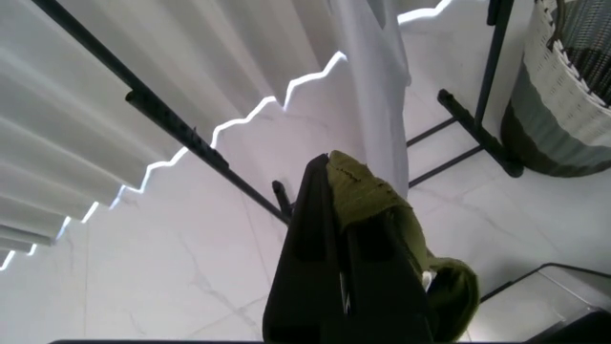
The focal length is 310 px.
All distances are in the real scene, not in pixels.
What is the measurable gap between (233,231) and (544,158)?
3.370ft

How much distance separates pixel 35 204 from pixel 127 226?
15.12 inches

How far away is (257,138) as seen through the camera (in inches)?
53.93

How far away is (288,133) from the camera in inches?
52.12

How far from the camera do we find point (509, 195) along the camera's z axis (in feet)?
3.057

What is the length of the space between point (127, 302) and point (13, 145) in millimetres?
716

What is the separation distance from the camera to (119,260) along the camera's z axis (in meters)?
1.324

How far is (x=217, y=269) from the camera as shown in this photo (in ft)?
3.779

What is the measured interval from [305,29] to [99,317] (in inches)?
55.92

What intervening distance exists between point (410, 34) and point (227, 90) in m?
0.823

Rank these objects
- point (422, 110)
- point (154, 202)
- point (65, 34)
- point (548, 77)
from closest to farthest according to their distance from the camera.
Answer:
point (548, 77) < point (65, 34) < point (422, 110) < point (154, 202)

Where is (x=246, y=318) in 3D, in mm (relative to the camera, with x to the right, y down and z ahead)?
(-198, 501, 1052)

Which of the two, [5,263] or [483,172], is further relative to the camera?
[5,263]

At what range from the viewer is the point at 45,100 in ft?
3.458

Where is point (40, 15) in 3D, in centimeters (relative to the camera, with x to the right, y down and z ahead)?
(-74.8, -44.4, 86.2)

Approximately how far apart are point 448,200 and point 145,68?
1135mm

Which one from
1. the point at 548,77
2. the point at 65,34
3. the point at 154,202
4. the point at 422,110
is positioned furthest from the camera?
the point at 154,202

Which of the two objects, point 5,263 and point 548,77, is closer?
point 548,77

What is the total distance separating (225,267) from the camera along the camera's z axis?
114.6 cm

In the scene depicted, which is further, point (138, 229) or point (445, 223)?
point (138, 229)

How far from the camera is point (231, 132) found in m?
1.437

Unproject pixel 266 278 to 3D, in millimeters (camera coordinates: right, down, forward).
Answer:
(-132, 371, 1079)

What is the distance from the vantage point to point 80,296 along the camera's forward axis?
1307 mm
